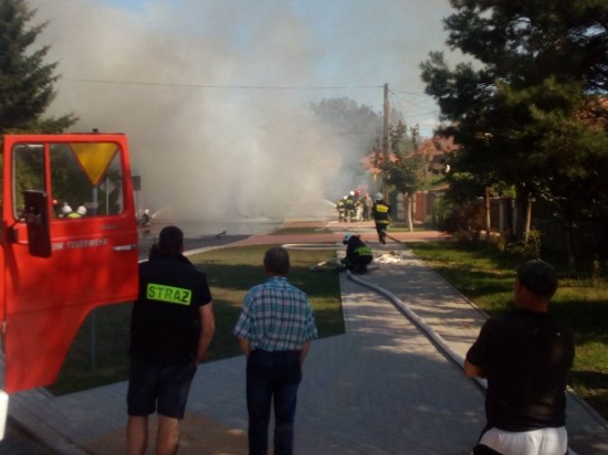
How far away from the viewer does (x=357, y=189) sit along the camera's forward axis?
52006mm

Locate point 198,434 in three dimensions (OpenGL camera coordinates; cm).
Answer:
(-80, -156, -596)

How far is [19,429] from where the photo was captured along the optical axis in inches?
244

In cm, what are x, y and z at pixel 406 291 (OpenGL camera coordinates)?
(179, -111, -1405)

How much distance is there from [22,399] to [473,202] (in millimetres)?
19178

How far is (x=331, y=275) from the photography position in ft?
55.0

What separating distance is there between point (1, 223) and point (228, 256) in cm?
1631

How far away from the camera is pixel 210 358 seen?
339 inches

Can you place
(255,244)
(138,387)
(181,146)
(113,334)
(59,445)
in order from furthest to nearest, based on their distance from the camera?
(181,146) → (255,244) → (113,334) → (59,445) → (138,387)

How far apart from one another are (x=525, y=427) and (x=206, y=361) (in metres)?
5.51

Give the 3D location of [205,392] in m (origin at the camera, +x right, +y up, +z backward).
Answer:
(-0.91, -1.51, -7.18)

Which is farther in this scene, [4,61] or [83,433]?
[4,61]

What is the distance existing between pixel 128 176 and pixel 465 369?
270cm

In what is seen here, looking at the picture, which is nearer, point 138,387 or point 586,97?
point 138,387

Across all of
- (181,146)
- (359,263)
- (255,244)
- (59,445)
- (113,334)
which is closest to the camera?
(59,445)

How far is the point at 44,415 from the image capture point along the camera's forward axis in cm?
641

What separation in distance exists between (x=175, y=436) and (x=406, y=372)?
375cm

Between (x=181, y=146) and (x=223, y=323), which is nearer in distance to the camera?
(x=223, y=323)

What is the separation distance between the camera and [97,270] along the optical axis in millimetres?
5006

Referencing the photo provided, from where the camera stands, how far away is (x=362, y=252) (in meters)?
16.5

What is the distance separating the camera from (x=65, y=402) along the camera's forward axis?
22.3 ft

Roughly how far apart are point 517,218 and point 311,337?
1911 centimetres

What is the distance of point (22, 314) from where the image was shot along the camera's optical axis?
449 centimetres
